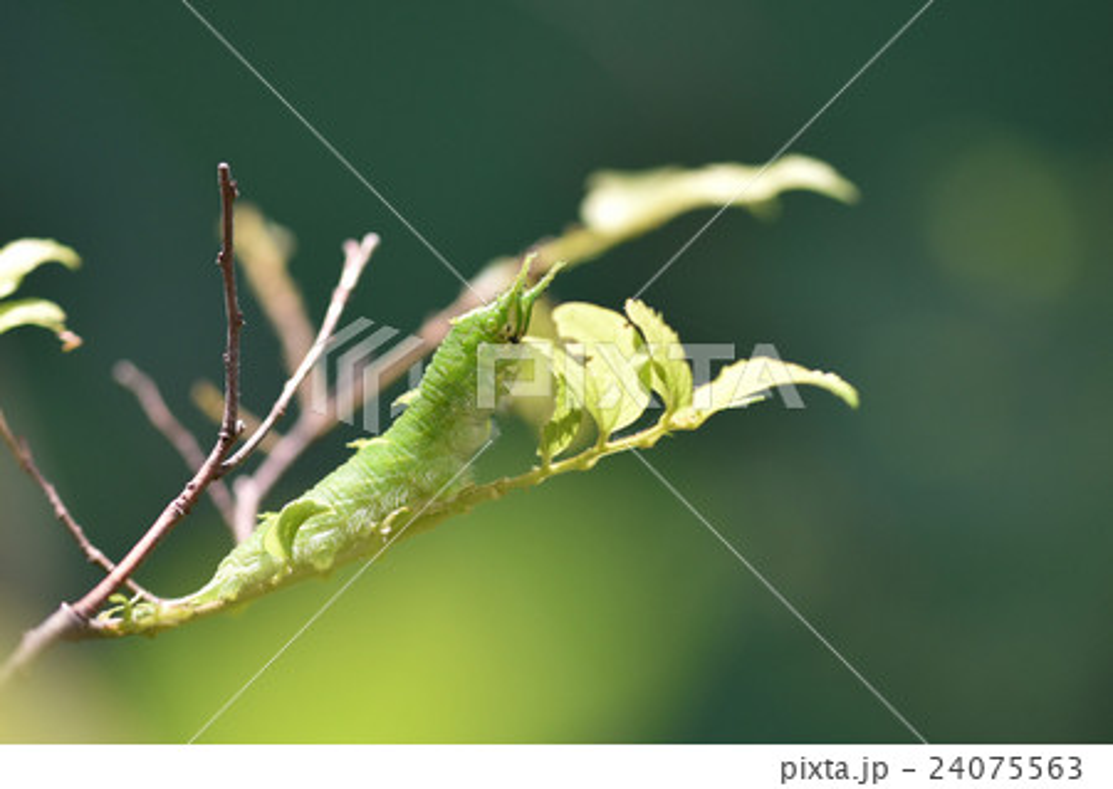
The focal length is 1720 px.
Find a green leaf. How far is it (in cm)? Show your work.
Location: (701, 191)
Edge pixels: (582, 206), (852, 184)
Apparent span = √((852 - 582)² + (206 - 184)²) = 271 px
Real span ≈ 2.8 cm
Distance = focal length × real span / apparent span = 1720 × 2.8 / 271 = 17.8 cm
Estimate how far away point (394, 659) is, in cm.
20.4
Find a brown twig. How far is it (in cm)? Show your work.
Location: (226, 426)
Edge pixels: (87, 619), (226, 164)
Apparent span = √((226 - 87)² + (619 - 164)²) = 476 px
Real span ≈ 3.5 cm
Distance = focal length × real span / apparent span = 1720 × 3.5 / 476 = 12.6 cm
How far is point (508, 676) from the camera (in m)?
0.20
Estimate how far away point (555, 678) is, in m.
0.20
